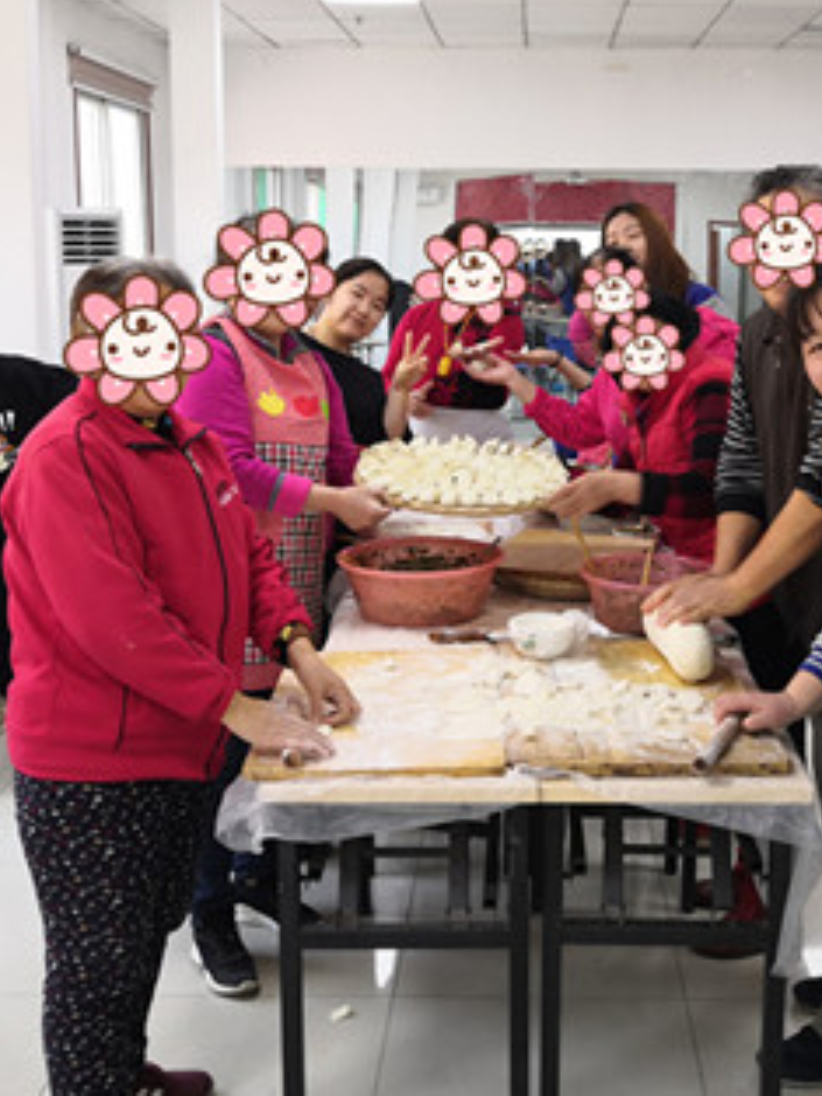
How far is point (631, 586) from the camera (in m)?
2.818
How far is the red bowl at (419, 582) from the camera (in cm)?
293.9
